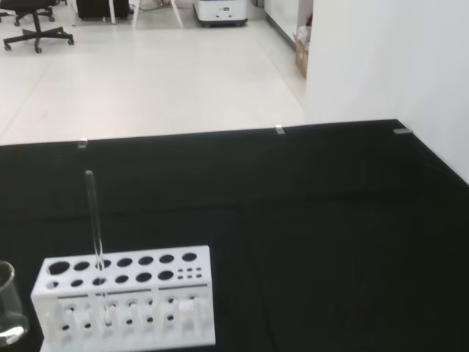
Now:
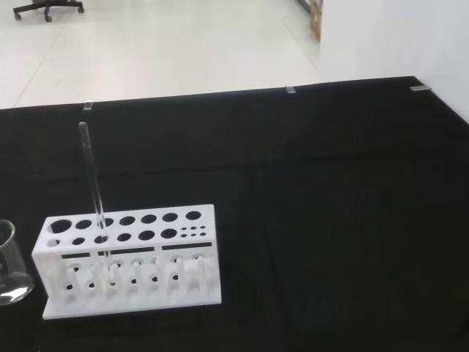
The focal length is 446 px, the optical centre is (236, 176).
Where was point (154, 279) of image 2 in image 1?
[150, 319]
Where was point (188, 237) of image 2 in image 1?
[184, 279]
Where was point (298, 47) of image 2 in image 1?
[284, 83]
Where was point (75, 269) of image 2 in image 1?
[71, 310]
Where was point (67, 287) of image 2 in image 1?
[62, 328]
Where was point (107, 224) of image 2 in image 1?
[105, 266]
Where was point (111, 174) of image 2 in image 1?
[105, 213]
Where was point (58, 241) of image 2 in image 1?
[56, 283]
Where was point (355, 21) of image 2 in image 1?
[340, 65]
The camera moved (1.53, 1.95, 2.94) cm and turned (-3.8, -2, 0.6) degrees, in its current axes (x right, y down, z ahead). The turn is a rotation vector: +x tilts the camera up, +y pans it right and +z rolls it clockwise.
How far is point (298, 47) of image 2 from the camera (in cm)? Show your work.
Match in image 1: (284, 83)
Lens distortion: small
Without the rotation = (284, 83) rotated by (3.8, 2, -0.6) degrees = (300, 51)
Parallax in y = 51 - 47 = 4 px, too small to triangulate
Depth by eye ≈ 347.6 cm
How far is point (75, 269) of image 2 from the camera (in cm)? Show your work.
Match in image 1: (71, 310)
Lens distortion: small
Without the rotation = (71, 310) rotated by (3.8, 2, -0.6) degrees = (92, 279)
Parallax in x = 92 - 75 = 17 px
Pixels from centre = 92 - 236 = -144 px
Depth = (focal length · move right - pixels from centre · move ahead) / parallax = (446 · 1.53 - (-144) · 2.94) / 17 = (682.38 - (-423.36)) / 17 = 1105.74 / 17 = 65.0 cm
